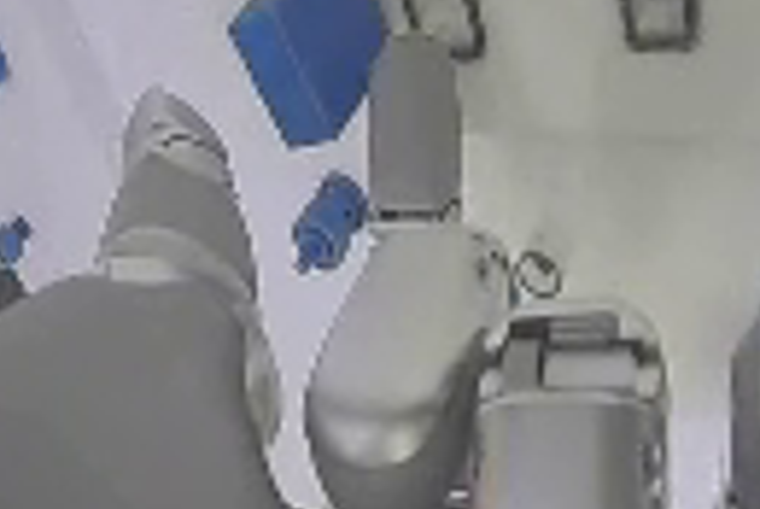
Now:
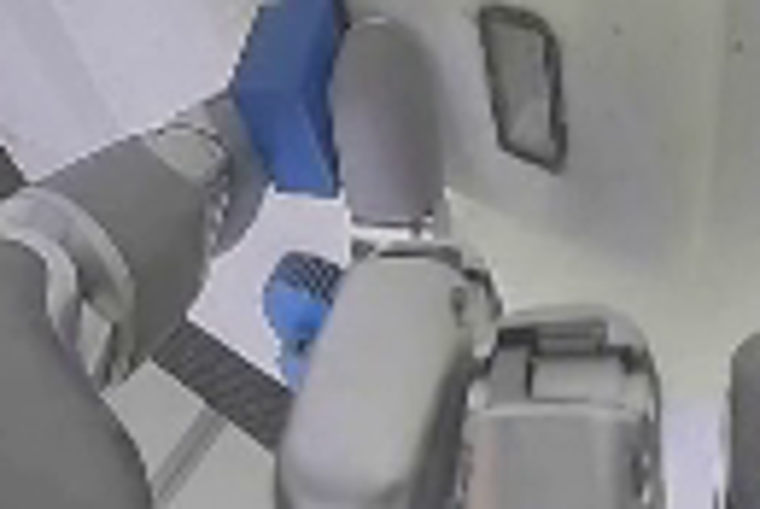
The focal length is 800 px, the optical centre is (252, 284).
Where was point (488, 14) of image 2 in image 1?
out of view
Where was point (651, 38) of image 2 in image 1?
out of view
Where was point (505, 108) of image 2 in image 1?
out of view
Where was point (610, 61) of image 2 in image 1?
out of view
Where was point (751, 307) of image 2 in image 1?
out of view
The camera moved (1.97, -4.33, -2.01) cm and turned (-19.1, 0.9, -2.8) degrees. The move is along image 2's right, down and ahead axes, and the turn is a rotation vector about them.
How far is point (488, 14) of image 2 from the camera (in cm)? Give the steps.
Match in image 1: out of view, so can't triangulate
Depth by eye ~ 10.1 cm
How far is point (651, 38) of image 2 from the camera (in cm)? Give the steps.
Match in image 1: out of view, so can't triangulate
Depth by eye ~ 8.7 cm
